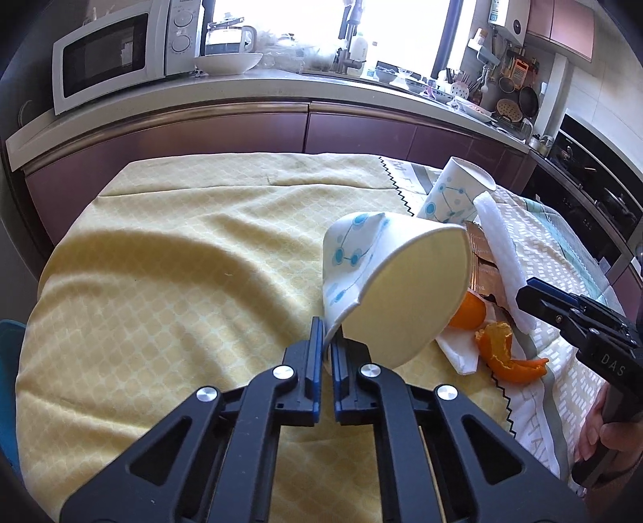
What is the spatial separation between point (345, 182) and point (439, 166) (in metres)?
0.676

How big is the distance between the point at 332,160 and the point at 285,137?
266 mm

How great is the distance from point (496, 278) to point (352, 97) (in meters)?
0.513

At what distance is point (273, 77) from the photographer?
419mm

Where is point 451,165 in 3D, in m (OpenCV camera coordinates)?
(0.115, -0.086, 0.192)

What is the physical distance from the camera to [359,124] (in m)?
0.543

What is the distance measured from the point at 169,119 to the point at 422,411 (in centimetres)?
53.8

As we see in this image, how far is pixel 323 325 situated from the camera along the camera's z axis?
0.113 meters

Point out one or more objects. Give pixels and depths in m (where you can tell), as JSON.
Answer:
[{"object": "brown wrapper", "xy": [482, 265], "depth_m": 0.158}, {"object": "yellow tablecloth", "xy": [160, 281], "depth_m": 0.145}, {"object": "tipped paper cup", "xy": [394, 281]}, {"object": "kitchen counter", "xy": [281, 88], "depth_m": 0.410}, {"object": "tissue", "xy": [458, 354], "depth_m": 0.136}]

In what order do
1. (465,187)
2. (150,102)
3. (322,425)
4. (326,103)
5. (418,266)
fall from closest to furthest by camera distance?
1. (322,425)
2. (418,266)
3. (465,187)
4. (150,102)
5. (326,103)

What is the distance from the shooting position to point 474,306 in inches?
5.70

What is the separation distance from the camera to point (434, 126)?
63.7 cm

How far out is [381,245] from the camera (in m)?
0.102

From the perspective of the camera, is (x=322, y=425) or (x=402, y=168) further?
(x=402, y=168)

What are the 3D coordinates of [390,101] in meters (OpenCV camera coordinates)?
(0.169, -0.406, 0.522)

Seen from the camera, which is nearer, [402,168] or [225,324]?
[225,324]

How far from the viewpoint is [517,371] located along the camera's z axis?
0.126 meters

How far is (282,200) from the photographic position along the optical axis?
0.225 meters
